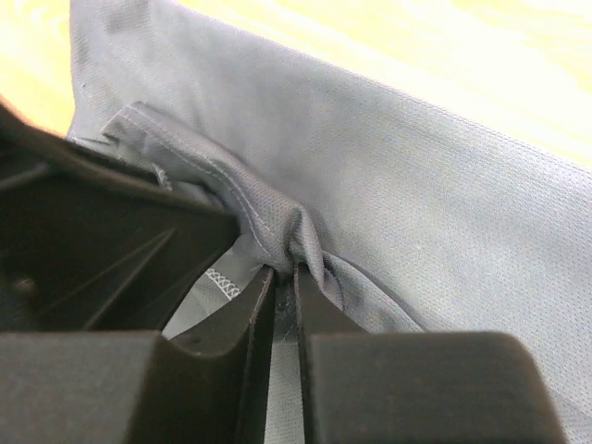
| nearer of the surface at column 330, row 31 and the surface at column 240, row 369 | the surface at column 240, row 369 |
| the surface at column 575, row 204 vs the surface at column 90, row 396 depth delta | 3 inches |
| the surface at column 135, row 240 camera depth | 4 inches |
| the surface at column 35, row 220 depth | 3 inches |
| the surface at column 517, row 200 camera depth | 5 inches |
| point-to-point distance the surface at column 35, row 220–the surface at column 90, row 396 | 2 inches |
